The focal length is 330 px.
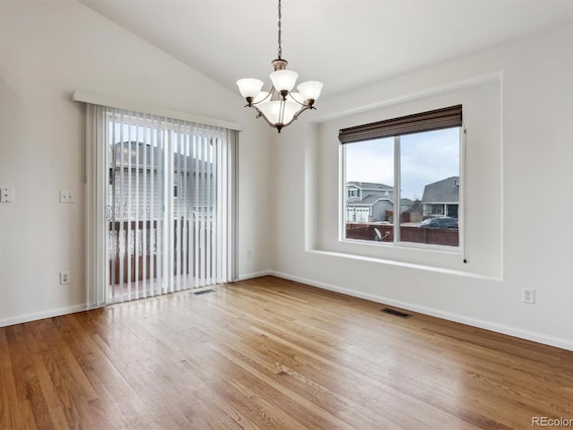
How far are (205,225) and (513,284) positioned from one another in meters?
3.40

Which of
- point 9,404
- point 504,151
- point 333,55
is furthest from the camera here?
point 333,55

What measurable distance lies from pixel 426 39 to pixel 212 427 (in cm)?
342

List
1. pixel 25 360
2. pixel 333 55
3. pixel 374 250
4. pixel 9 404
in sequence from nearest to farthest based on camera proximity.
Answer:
pixel 9 404, pixel 25 360, pixel 333 55, pixel 374 250

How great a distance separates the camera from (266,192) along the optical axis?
520 centimetres

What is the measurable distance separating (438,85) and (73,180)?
383 cm

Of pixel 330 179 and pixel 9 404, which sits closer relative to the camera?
pixel 9 404

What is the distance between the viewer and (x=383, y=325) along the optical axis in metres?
3.14

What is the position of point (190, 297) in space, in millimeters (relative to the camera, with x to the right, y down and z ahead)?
(-1152, 981, 3952)

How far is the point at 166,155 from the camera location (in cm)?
401

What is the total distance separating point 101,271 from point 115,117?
1.67 m

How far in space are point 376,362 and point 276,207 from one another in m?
3.12

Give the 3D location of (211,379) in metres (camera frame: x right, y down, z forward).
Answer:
(-0.48, 1.05, 2.12)

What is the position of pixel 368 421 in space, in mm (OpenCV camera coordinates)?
(423, 1065, 1744)

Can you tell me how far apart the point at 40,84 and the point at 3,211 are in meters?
1.27

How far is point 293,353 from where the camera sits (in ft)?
8.27

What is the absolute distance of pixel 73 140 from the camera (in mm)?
3363

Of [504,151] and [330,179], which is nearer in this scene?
[504,151]

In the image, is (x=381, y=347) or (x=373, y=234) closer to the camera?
(x=381, y=347)

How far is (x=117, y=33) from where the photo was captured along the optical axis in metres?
3.67

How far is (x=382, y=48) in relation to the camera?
130 inches

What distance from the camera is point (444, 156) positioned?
12.0ft

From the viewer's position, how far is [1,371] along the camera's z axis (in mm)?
2147
